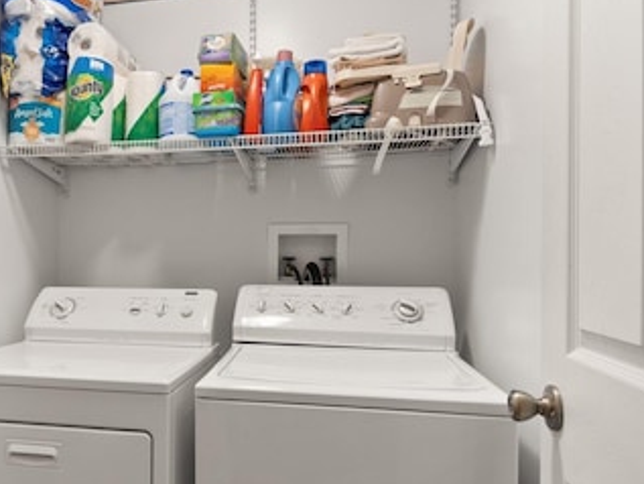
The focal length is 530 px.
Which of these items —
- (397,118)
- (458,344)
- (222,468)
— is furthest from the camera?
(458,344)

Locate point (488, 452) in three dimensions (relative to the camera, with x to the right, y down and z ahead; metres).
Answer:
(0.33, 0.45, 1.22)

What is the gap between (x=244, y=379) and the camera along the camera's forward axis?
1.31 meters

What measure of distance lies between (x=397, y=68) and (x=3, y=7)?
54.8 inches

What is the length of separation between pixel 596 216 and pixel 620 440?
0.92 ft

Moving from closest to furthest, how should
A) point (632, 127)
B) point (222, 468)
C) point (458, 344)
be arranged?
1. point (632, 127)
2. point (222, 468)
3. point (458, 344)

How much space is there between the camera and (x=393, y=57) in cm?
182

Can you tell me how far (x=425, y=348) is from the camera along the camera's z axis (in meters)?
1.81

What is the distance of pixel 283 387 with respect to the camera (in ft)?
4.09

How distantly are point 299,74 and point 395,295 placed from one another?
845 mm

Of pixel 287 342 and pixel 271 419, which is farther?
pixel 287 342

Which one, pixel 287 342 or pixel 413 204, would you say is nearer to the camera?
pixel 287 342

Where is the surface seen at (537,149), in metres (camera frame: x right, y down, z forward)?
(0.45, -0.20, 1.31)

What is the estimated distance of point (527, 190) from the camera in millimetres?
1383

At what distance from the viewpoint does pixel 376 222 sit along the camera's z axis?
2.15 metres

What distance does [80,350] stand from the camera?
1.62 metres

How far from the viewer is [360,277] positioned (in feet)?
7.00

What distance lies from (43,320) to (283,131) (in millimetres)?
1090

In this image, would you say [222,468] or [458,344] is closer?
[222,468]

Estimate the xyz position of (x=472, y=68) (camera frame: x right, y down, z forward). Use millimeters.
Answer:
(449, -553, 1880)

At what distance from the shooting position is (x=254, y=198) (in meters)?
2.14

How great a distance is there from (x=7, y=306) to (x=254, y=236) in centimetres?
98

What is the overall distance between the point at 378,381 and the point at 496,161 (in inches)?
28.0
